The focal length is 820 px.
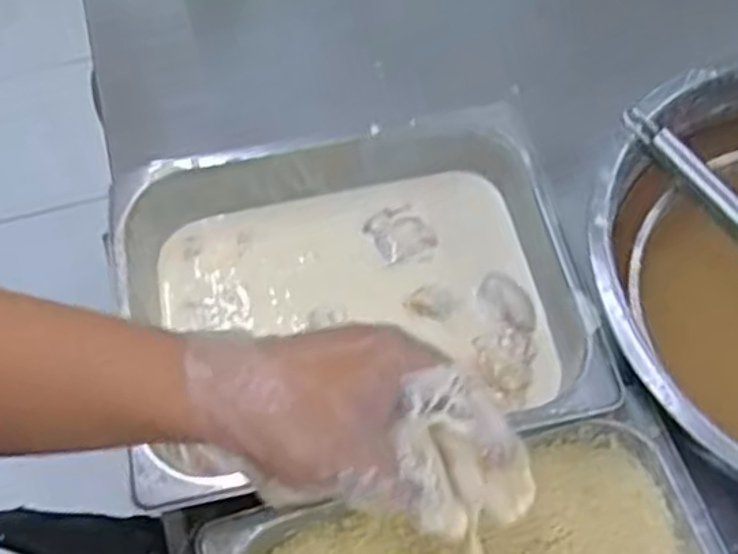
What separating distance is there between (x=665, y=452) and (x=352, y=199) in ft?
1.028

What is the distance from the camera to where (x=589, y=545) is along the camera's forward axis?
0.554 meters

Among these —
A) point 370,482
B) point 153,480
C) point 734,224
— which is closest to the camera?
point 370,482

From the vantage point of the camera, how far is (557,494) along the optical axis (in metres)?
0.567

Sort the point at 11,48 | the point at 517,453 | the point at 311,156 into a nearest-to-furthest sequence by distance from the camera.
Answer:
the point at 517,453
the point at 311,156
the point at 11,48

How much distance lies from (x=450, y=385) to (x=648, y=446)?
0.247 meters

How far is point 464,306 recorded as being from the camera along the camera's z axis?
2.059 feet

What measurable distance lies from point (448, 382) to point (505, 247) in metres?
0.283

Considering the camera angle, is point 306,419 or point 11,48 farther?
point 11,48

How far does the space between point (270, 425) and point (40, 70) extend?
1.821 m

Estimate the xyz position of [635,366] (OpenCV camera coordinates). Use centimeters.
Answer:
(17.1, 5.7, 51.7)

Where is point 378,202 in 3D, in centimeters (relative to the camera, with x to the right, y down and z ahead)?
(0.8, -6.1, 67.6)

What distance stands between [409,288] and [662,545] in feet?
0.848

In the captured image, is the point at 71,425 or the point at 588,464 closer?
the point at 71,425

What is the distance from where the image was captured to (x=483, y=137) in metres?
0.657

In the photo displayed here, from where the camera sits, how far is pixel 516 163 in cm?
66.3

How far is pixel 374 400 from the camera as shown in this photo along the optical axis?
1.193 feet

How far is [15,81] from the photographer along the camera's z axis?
6.284 feet

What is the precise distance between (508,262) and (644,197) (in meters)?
0.113

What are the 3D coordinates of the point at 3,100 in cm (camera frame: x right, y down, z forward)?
(-83.0, -40.1, 190.7)

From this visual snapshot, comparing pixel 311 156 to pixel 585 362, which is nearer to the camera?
pixel 585 362

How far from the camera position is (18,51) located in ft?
6.280

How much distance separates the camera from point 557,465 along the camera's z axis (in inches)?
22.50
